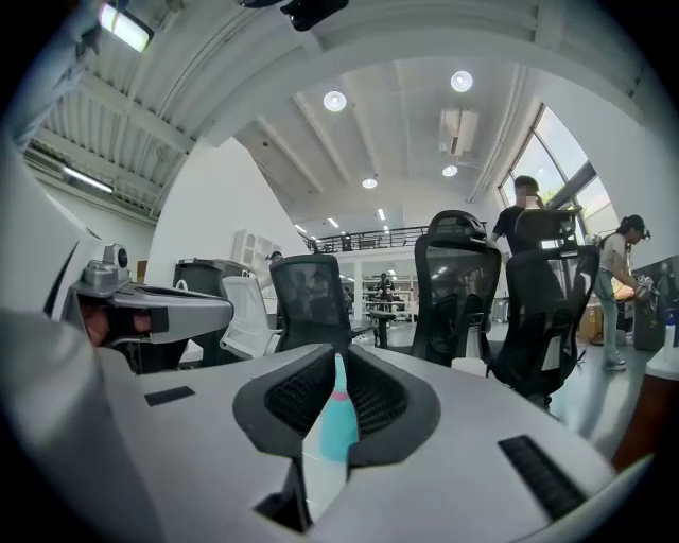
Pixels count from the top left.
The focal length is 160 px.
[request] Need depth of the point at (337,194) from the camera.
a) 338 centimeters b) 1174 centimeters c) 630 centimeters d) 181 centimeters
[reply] c
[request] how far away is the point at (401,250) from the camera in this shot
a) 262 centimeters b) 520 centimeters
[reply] b
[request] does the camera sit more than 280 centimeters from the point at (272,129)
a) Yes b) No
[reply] a
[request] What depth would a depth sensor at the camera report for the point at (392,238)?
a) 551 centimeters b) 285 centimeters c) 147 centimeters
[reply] a
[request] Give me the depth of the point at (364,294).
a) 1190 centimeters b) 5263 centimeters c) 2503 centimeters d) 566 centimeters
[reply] d
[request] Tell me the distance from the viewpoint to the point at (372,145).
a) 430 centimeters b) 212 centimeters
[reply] a
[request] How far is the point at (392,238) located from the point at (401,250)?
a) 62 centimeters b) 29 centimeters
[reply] a
